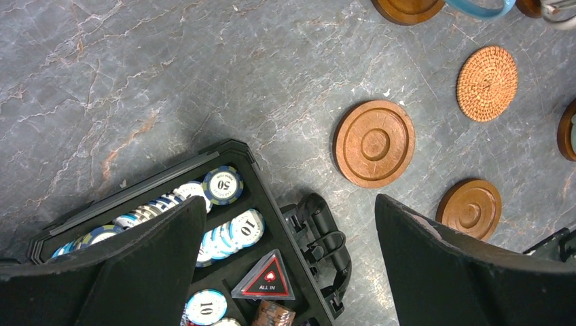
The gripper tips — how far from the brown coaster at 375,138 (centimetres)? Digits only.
24
